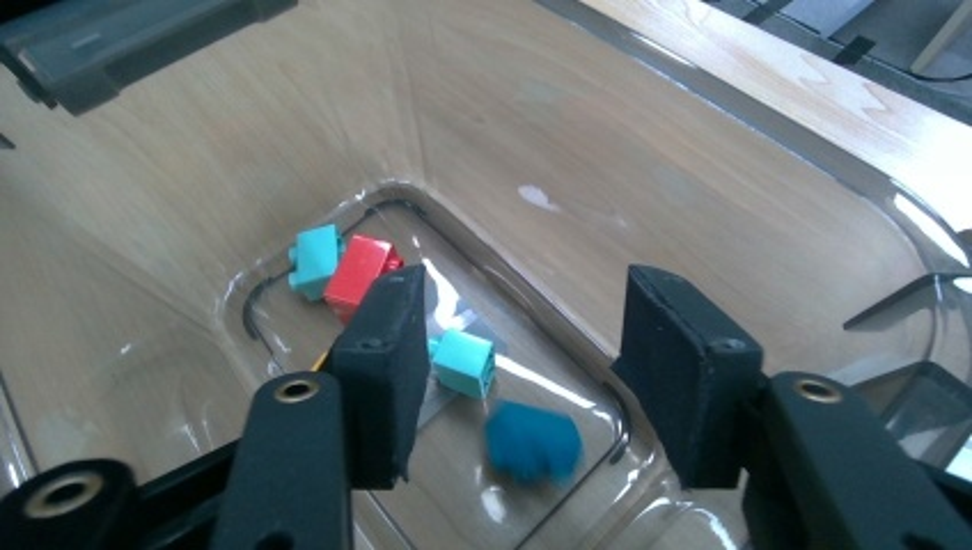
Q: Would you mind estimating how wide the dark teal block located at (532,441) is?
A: 3.9 centimetres
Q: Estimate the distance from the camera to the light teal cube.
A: 18.2 centimetres
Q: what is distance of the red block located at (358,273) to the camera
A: 20.7 centimetres
